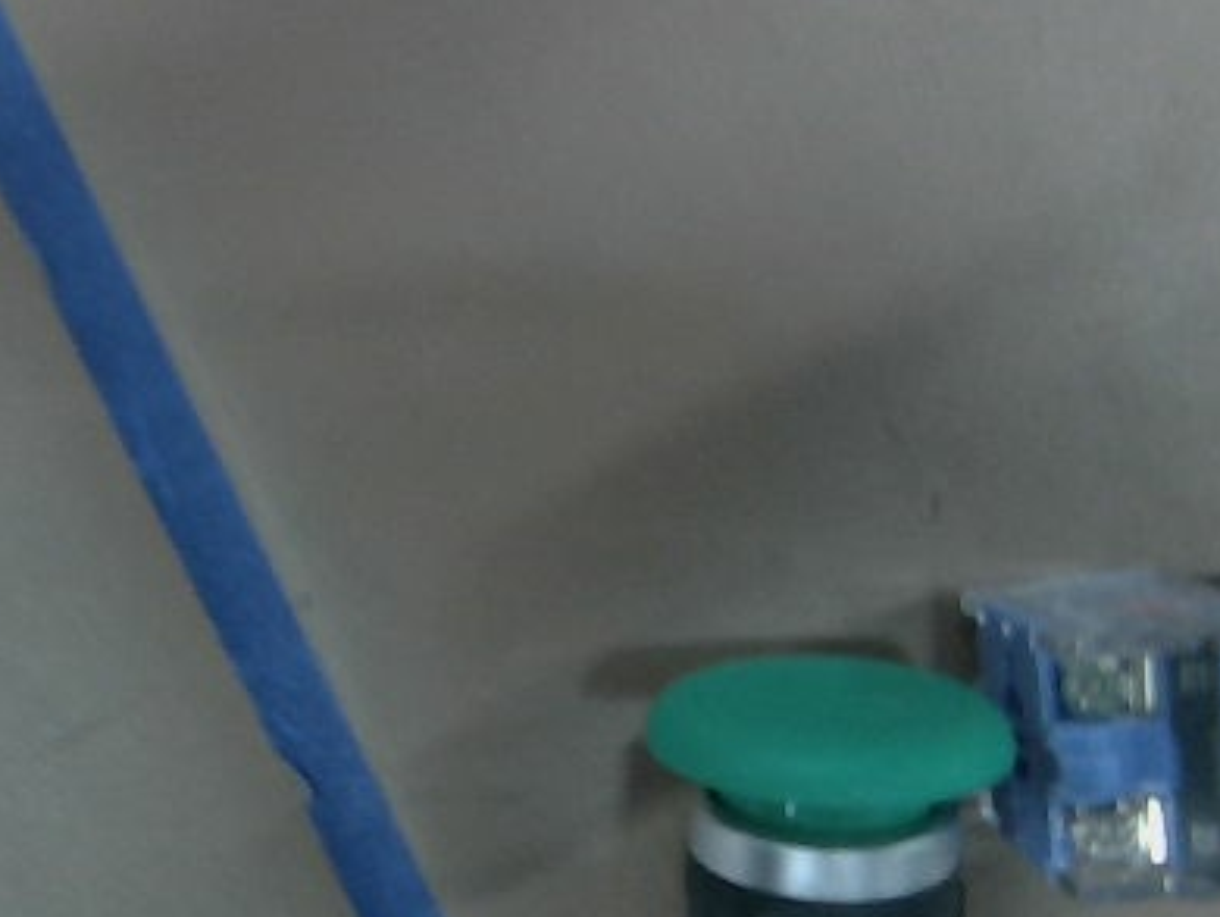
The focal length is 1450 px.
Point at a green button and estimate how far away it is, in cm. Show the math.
Pixel: (811, 746)
Opposite edges: (648, 740), (1010, 759)
Size in pixels = sqrt((1010 - 648)**2 + (759 - 740)**2) = 362 px
True size ~ 3.7 cm
Depth = focal length * true size / size in pixels = 1450 * 3.7 / 362 = 14.8 cm
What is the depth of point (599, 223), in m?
0.175
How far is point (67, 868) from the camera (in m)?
0.186
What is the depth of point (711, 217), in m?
0.175
